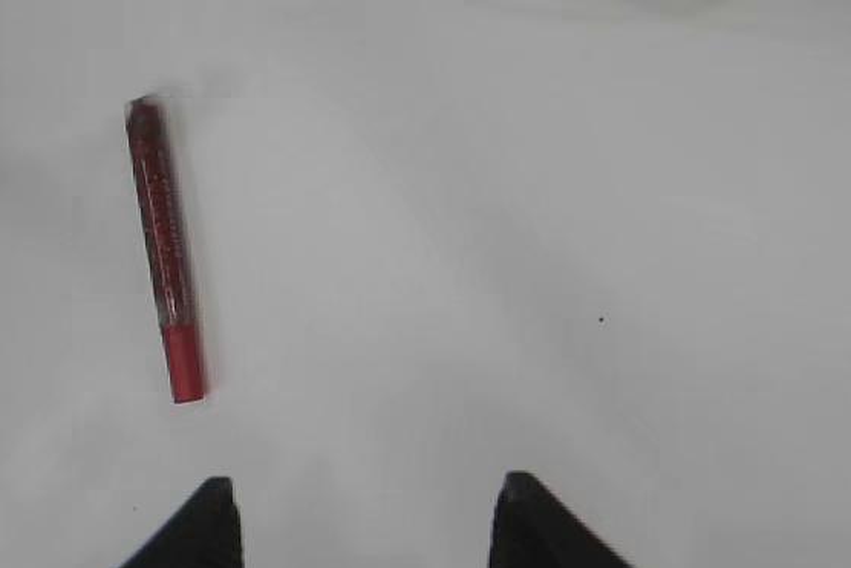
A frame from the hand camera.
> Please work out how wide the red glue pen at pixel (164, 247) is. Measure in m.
0.016
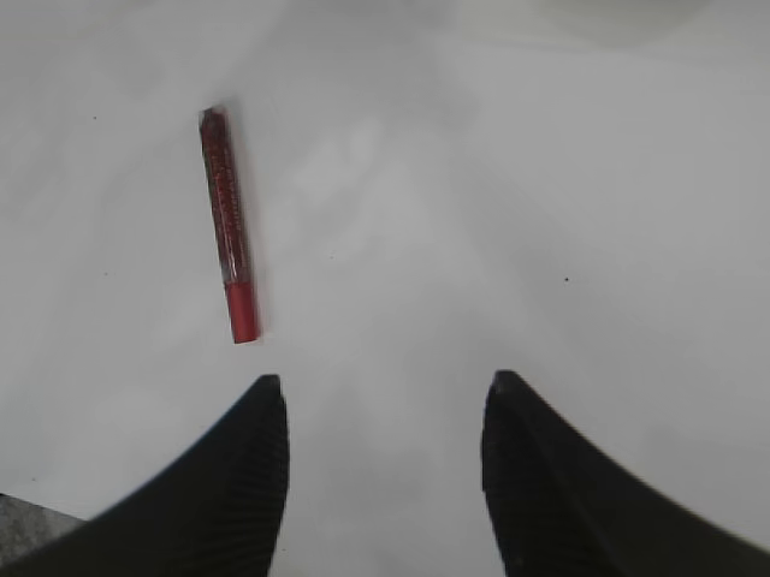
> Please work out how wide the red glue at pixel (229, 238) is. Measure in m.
0.016
